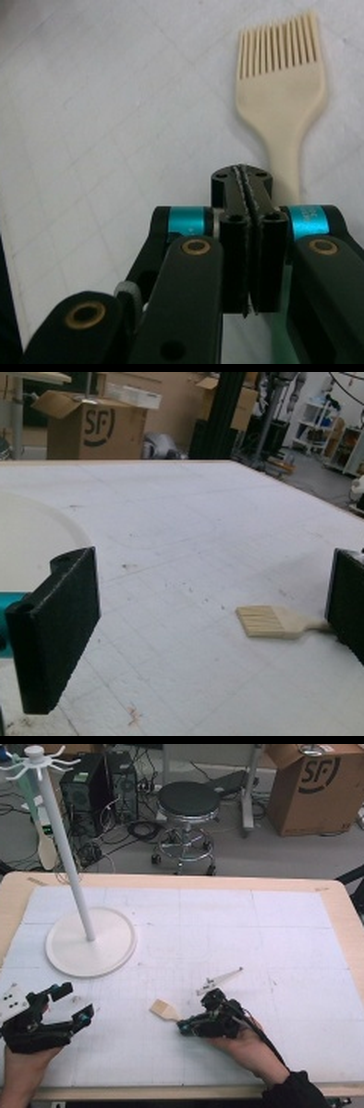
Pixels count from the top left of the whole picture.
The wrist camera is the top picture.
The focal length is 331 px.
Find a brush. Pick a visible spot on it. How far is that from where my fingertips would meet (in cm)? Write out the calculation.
Where the fingertips would meet: at (231, 200), depth ~ 11.2 cm
Brush: at (281, 75), depth ~ 11.6 cm
Forward = object depth - fingertip depth = 11.6 - 11.2 = 0.4 cm
Right of the fingertips ~ 1.8 cm
Down from the fingertips ~ -4.4 cm
Distance = sqrt(forward**2 + right**2 + down**2) = sqrt(0.4**2 + 1.8**2 + (-4.4)**2) = 4.8 cm
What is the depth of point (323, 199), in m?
0.10
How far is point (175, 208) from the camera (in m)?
0.09
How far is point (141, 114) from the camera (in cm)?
15.0
